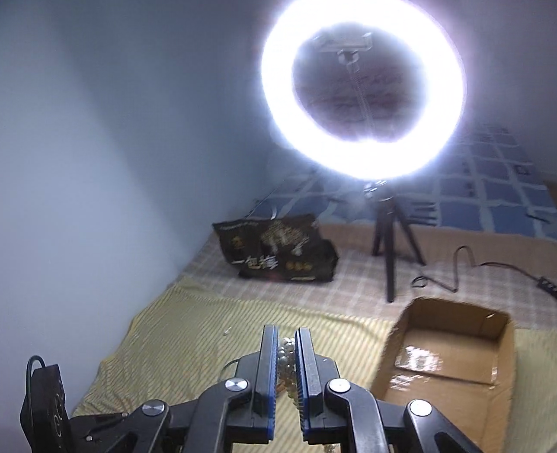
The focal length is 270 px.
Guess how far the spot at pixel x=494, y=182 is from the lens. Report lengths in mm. 614
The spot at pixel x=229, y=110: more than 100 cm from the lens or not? No.
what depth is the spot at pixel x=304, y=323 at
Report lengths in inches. 17.1
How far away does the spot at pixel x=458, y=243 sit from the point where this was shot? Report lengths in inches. 18.0
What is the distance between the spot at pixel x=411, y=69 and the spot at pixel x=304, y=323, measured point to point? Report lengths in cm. 41.4
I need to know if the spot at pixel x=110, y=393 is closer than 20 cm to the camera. No.
